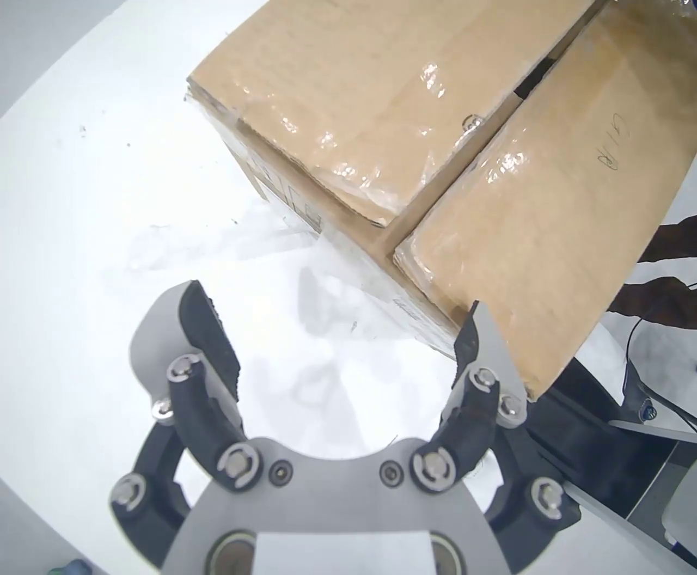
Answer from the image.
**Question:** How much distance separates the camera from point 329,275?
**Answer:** Roughly 28.6 cm.

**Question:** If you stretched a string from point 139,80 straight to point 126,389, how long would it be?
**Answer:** Roughly 33.2 cm.

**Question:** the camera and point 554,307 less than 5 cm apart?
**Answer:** No.

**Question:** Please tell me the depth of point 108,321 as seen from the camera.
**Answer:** Roughly 26.2 cm.

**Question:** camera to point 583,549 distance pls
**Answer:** Roughly 84.6 cm.

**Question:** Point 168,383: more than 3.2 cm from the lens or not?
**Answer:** Yes.

